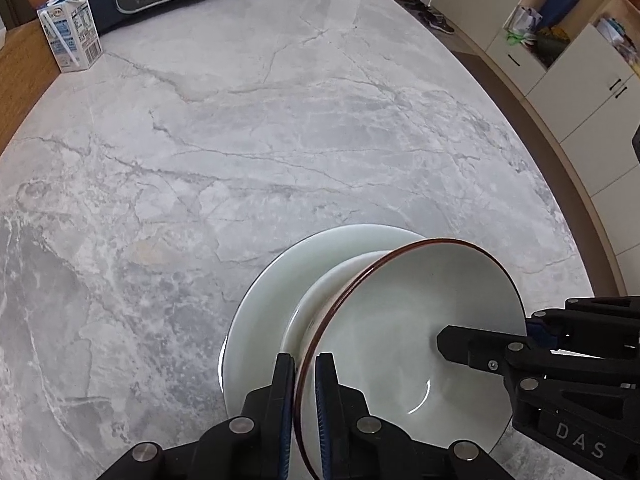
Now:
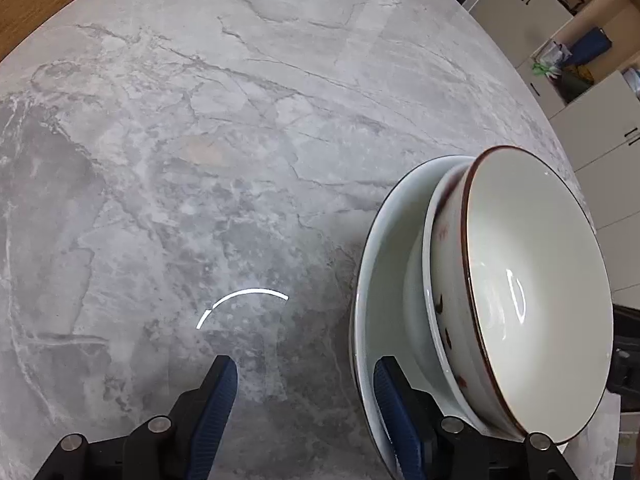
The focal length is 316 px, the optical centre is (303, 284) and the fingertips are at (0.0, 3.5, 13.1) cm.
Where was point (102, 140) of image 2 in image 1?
[79, 255]
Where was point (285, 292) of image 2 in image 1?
[218, 354]
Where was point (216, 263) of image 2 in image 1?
[169, 339]
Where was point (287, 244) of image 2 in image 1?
[216, 317]
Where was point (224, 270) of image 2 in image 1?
[175, 343]
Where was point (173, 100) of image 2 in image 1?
[122, 210]
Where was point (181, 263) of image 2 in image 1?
[146, 342]
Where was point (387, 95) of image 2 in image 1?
[301, 152]
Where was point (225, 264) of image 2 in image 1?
[174, 339]
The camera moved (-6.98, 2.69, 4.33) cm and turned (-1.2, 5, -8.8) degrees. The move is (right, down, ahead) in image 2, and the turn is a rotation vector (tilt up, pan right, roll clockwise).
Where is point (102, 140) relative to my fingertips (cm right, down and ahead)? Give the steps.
Same point in image 1: (79, 255)
Lens distortion: too large to triangulate
Depth by eye ≈ 13.8 cm
Right of the camera ≈ -11.4 cm
Down from the camera ≈ -8.1 cm
From the fingertips = (right, down, depth) − fingertips = (-11.4, -8.1, 13.8) − (0.0, 3.5, 13.1) = (-11.4, -11.6, 0.7) cm
Would the fingertips close on that exact spot? no
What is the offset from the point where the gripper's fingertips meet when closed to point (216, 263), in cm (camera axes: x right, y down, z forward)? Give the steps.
Same point in image 1: (169, 339)
Lens distortion: too large to triangulate
Depth by eye ≈ 14.2 cm
Right of the camera = (x − centre x) × depth ÷ focal length = (216 − 303) × 14.2 ÷ 316 = -3.9 cm
Down from the camera = (y − centre y) × depth ÷ focal length = (263 − 284) × 14.2 ÷ 316 = -0.9 cm
From the fingertips = (right, down, depth) − fingertips = (-3.9, -0.9, 14.2) − (0.0, 3.5, 13.1) = (-3.9, -4.4, 1.1) cm
Would the fingertips close on that exact spot? no
